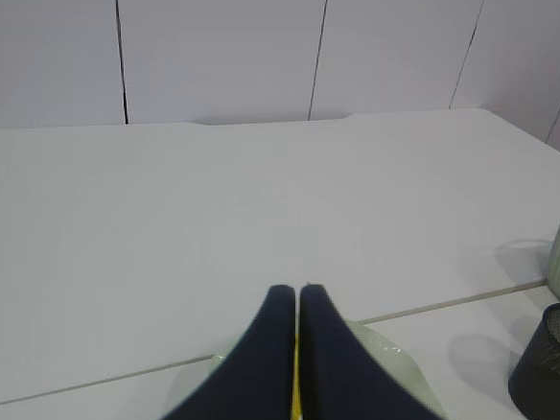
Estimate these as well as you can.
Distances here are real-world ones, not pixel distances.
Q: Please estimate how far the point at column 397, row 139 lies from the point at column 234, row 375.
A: The distance is about 1.016 m.
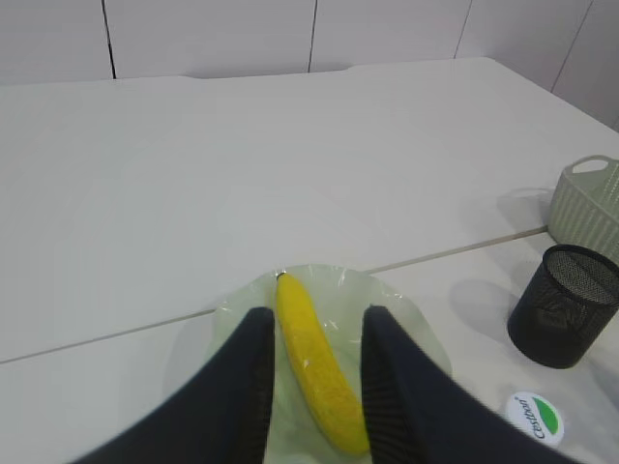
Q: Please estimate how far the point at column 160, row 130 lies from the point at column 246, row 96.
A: The distance is about 0.206 m.
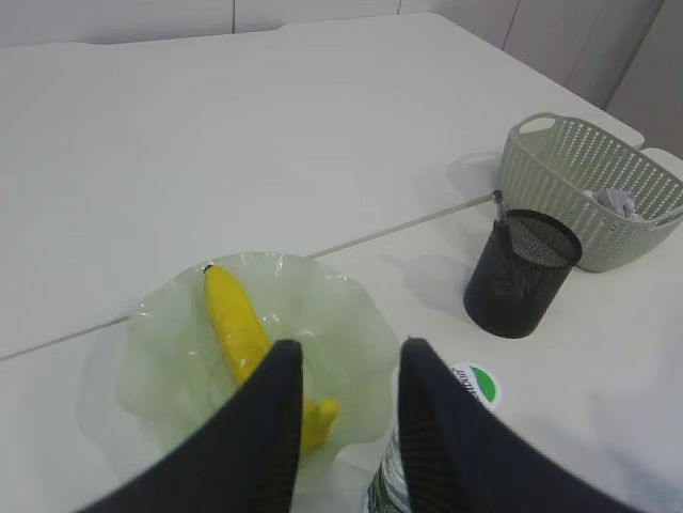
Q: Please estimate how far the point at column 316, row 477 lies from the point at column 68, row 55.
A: The distance is about 0.790 m.
